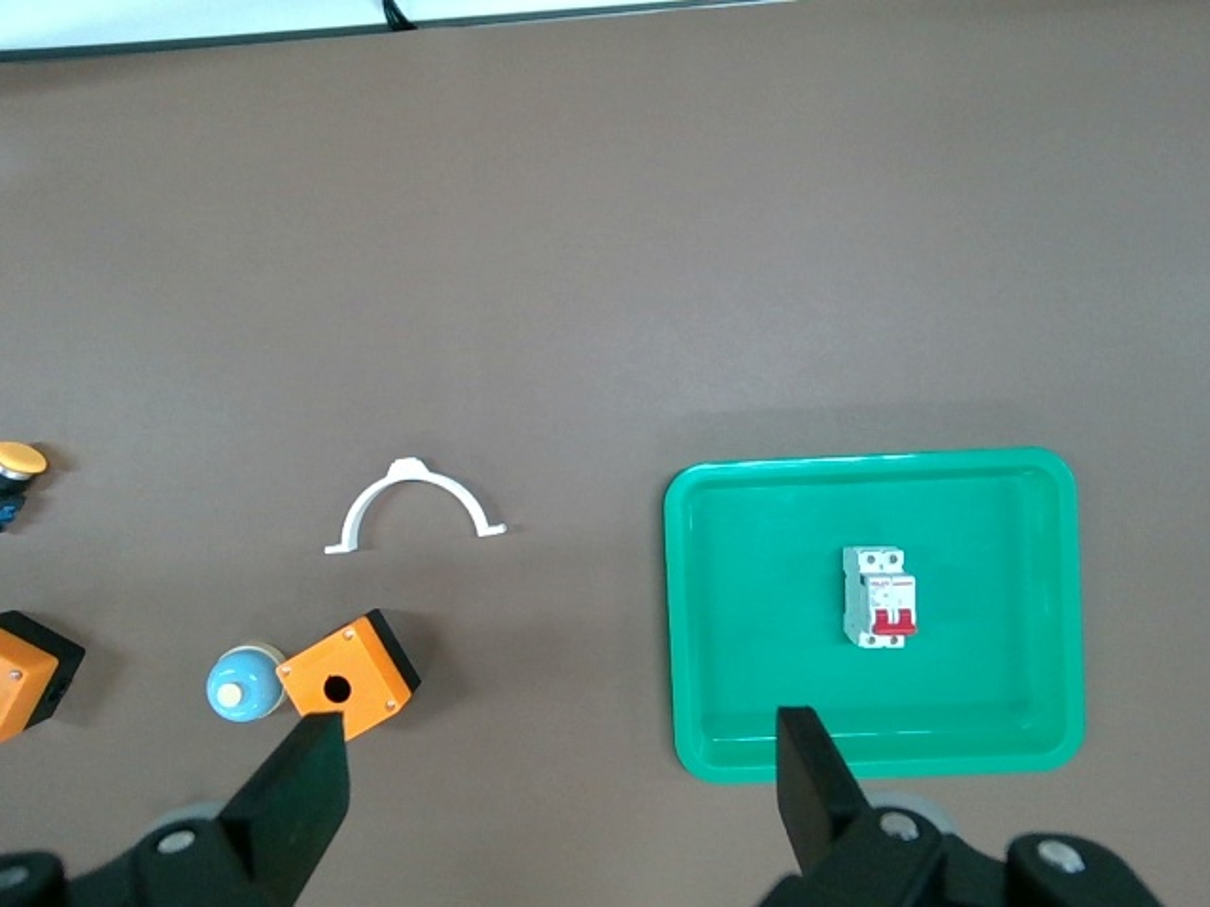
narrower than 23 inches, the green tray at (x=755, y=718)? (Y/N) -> Y.
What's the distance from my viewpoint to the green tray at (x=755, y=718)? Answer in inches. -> 24.5 inches.
